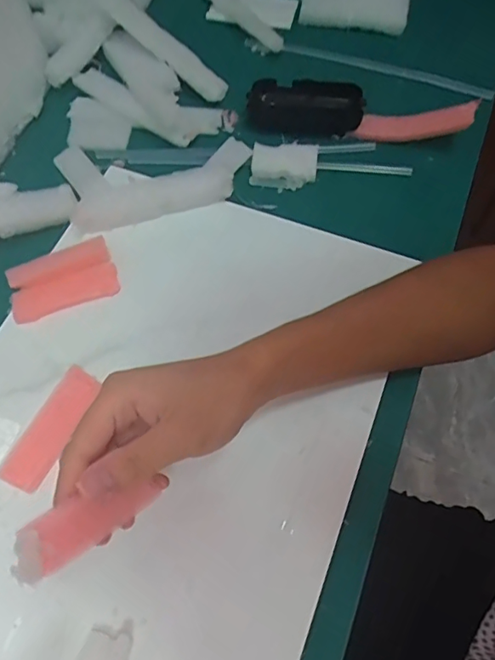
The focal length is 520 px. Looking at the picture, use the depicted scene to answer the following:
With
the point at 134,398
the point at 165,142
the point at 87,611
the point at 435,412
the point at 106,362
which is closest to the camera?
the point at 134,398

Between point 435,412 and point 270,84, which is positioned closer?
point 270,84

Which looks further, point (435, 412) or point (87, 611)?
point (435, 412)

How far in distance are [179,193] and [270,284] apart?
11.3cm

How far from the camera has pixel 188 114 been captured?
1.651 feet

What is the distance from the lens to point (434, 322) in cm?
36.3

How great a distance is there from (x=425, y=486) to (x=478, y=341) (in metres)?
0.840

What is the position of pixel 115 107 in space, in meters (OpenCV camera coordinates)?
(-0.133, -0.224, 0.529)

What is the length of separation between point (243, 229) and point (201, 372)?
19.3cm

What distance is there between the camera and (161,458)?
279mm

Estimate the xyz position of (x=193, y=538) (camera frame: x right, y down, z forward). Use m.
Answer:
(-0.036, 0.141, 0.354)

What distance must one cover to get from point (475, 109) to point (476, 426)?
85.3 centimetres

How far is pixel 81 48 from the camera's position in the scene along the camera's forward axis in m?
0.540

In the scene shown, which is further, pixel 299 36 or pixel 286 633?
pixel 299 36

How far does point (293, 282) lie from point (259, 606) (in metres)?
0.250

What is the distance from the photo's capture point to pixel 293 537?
1.176 feet

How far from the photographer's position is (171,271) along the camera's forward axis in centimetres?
45.0

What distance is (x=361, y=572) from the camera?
353 mm

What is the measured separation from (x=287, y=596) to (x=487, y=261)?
26.8 cm

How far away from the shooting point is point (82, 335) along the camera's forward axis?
16.47 inches

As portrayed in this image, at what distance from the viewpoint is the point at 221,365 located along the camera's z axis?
1.031 feet

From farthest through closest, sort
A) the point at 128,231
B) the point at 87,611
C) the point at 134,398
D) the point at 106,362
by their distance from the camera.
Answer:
the point at 128,231 > the point at 106,362 > the point at 87,611 > the point at 134,398

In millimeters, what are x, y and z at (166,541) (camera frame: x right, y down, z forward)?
(-54, 141, 351)
